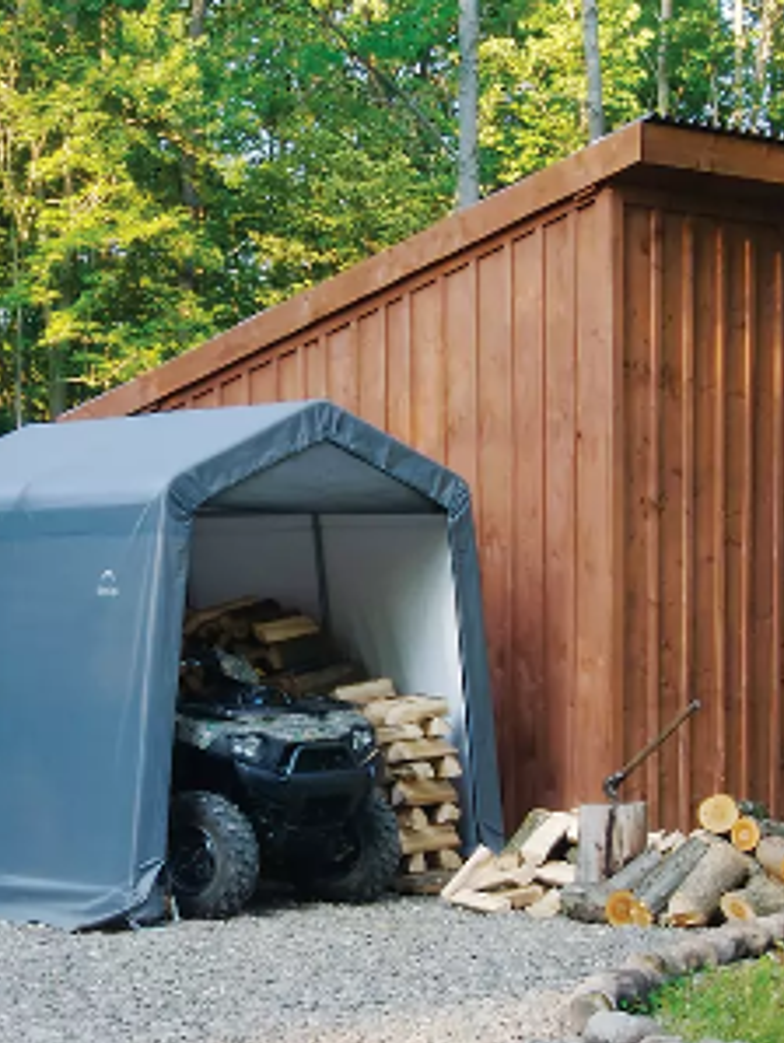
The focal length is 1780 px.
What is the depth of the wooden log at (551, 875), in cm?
879.7
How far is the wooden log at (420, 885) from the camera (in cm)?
918.8
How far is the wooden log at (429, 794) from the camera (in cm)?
922.7
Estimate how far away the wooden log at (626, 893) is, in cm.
829.7
